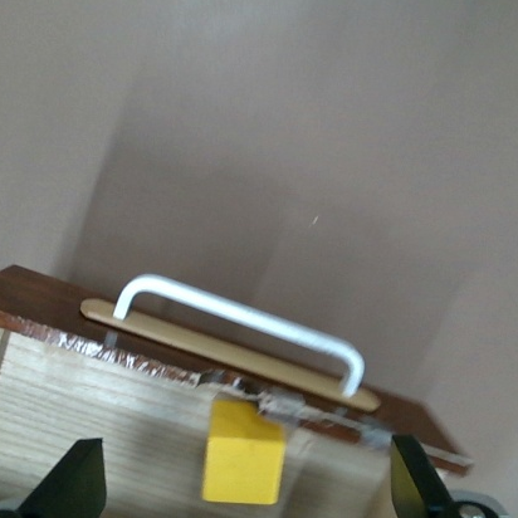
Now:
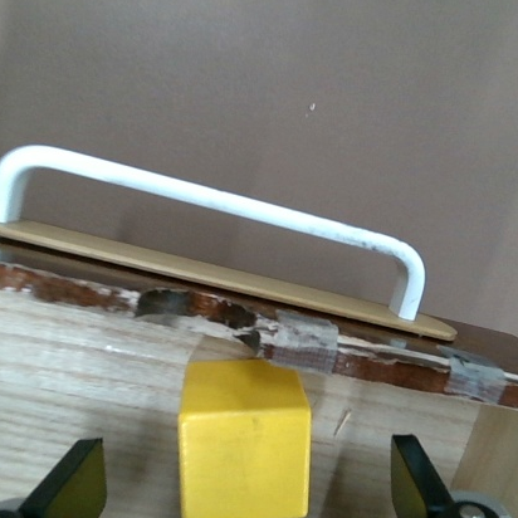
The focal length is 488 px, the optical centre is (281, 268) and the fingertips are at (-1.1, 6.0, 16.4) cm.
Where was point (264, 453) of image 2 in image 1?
[254, 465]
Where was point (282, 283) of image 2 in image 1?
[277, 363]
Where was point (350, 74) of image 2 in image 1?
[345, 200]
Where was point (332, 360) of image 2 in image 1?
[297, 421]
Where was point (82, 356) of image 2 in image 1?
[148, 389]
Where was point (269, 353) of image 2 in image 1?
[264, 413]
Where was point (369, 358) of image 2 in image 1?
[316, 423]
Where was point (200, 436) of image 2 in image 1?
[218, 451]
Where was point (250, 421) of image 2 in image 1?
[248, 445]
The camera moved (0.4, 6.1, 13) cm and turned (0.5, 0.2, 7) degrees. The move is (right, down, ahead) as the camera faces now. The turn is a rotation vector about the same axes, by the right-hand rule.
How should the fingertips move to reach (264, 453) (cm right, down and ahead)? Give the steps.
In image 1: (254, 465)
Lens distortion: small
Corrected for the turn = (254, 465) rotated by (-0.5, -0.2, -7) degrees = (277, 472)
Parallax in y = 472 − 453 = 19 px
Pixels from centre = 472 − 268 = 204 px
Depth = (focal length × move down − pixels from centre × move ahead) / parallax = (488 × 6.1 − 204 × 13) / 19 = (2976.8 − 2652) / 19 = 324.8 / 19 = 17.1 cm
Right of the camera = (x − centre x) × depth / focal length = (264 − 281) × 17.1 / 488 = -0.6 cm
Down from the camera = (y − centre y) × depth / focal length = (453 − 268) × 17.1 / 488 = 6.5 cm
Offset = (right, down, depth) − fingertips = (-0.6, 6.5, 17.1) − (-1.1, 6.0, 16.4) = (0.5, 0.5, 0.7) cm
Would the fingertips close on that exact spot? maybe
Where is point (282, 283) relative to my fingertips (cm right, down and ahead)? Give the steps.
In image 1: (277, 363)
Lens distortion: small
Corrected for the turn = (277, 363) rotated by (-0.5, -0.2, -7) degrees = (287, 367)
Parallax in y = 367 − 283 = 84 px
Pixels from centre = 367 − 268 = 99 px
Depth = (focal length × move down − pixels from centre × move ahead) / parallax = (488 × 6.1 − 99 × 13) / 84 = (2976.8 − 1287) / 84 = 1689.8 / 84 = 20.1 cm
Right of the camera = (x − centre x) × depth / focal length = (282 − 281) × 20.1 / 488 = 0.0 cm
Down from the camera = (y − centre y) × depth / focal length = (283 − 268) × 20.1 / 488 = 0.6 cm
Offset = (right, down, depth) − fingertips = (0.0, 0.6, 20.1) − (-1.1, 6.0, 16.4) = (1.1, -5.4, 3.7) cm
Would the fingertips close on that exact spot? no
